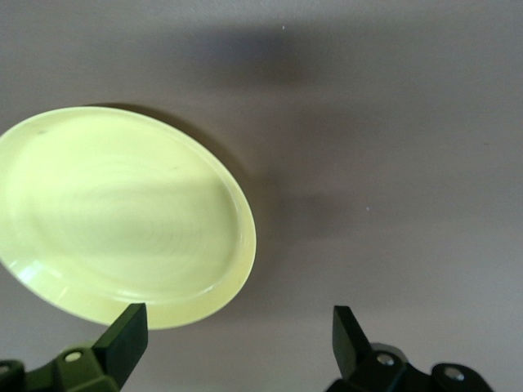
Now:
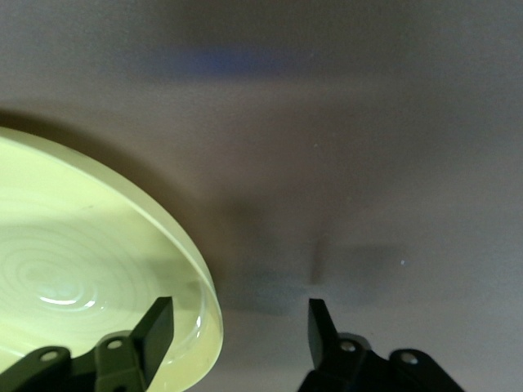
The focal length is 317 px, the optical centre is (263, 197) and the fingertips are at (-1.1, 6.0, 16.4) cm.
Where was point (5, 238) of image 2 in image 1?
[111, 191]
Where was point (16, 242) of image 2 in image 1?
[118, 193]
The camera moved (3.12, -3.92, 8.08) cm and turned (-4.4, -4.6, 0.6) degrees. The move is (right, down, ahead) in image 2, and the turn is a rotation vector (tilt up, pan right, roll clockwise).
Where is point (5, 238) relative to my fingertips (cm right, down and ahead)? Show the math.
Same point in image 1: (111, 191)
Lens distortion: small
Without the rotation = (111, 191) rotated by (4.4, 4.6, -0.6) degrees = (140, 169)
Parallax in x = 140 - 5 = 135 px
Pixels from centre = 140 - 263 = -123 px
Depth = (focal length * move right - pixels from centre * move ahead) / parallax = (317 * 3.12 - (-123) * 8.08) / 135 = (989.04 - (-993.84)) / 135 = 1982.88 / 135 = 14.7 cm
Right of the camera: about -12.1 cm
Down from the camera: about 2.0 cm
Offset = (right, down, depth) - fingertips = (-12.1, 2.0, 14.7) - (-1.1, 6.0, 16.4) = (-11.0, -4.0, -1.7) cm
If I closed now, would that point be between the fingertips? no
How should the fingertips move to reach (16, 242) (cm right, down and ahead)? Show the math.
Same point in image 1: (118, 193)
Lens distortion: small
Without the rotation = (118, 193) rotated by (4.4, 4.6, -0.6) degrees = (147, 170)
Parallax in x = 147 - 16 = 131 px
Pixels from centre = 147 - 263 = -116 px
Depth = (focal length * move right - pixels from centre * move ahead) / parallax = (317 * 3.12 - (-116) * 8.08) / 131 = (989.04 - (-937.28)) / 131 = 1926.32 / 131 = 14.7 cm
Right of the camera = (x - centre x) * depth / focal length = (16 - 263) * 14.7 / 317 = -11.5 cm
Down from the camera = (y - centre y) * depth / focal length = (242 - 197) * 14.7 / 317 = 2.1 cm
Offset = (right, down, depth) - fingertips = (-11.5, 2.1, 14.7) - (-1.1, 6.0, 16.4) = (-10.4, -3.9, -1.7) cm
If I closed now, would that point be between the fingertips? no
